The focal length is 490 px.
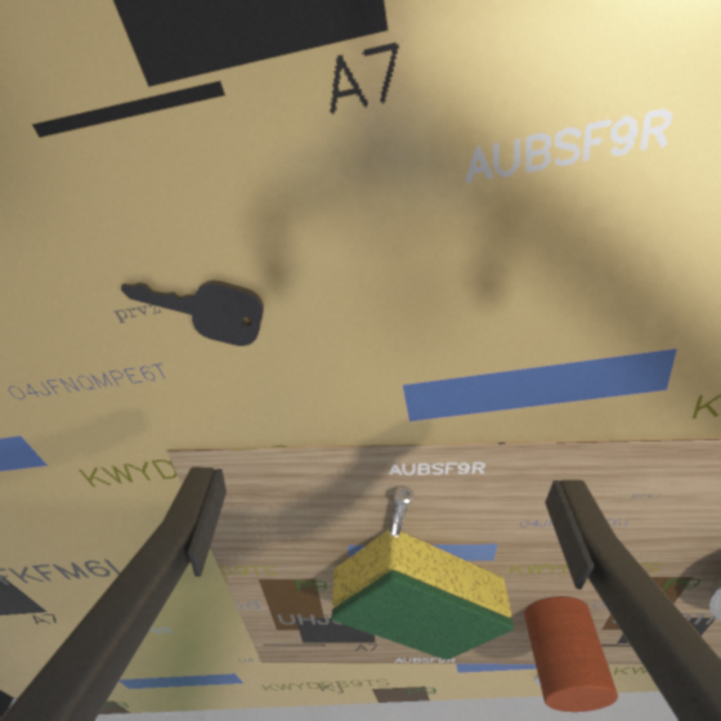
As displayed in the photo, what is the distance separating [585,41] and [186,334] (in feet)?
0.51

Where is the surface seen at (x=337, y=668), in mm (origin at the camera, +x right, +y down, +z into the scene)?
(-18, 243, 384)

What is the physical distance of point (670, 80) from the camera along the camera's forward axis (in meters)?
0.13

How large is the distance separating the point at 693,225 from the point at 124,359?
0.687 feet

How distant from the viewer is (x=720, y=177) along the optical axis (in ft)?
0.48

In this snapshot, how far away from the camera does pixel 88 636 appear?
0.10m

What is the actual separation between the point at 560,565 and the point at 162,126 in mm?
289

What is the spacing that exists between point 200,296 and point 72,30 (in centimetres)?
8.0

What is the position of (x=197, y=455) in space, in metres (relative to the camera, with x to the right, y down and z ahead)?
(-0.076, 0.044, 0.228)

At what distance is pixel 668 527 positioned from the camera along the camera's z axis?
25.5cm

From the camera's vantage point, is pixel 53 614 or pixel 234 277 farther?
pixel 53 614

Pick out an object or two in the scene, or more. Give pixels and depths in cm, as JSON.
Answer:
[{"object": "key", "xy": [210, 309], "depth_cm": 17.6}, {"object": "cylinder", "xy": [569, 655], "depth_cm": 27.6}, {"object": "bolt", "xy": [399, 509], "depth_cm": 23.9}, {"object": "sponge", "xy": [420, 596], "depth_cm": 24.5}]

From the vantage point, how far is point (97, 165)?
14.8 centimetres

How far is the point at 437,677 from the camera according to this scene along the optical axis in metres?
0.39

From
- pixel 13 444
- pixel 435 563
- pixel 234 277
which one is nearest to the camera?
pixel 234 277

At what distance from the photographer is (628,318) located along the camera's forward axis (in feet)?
0.58

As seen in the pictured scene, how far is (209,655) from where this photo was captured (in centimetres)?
37.4

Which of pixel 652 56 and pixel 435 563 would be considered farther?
pixel 435 563
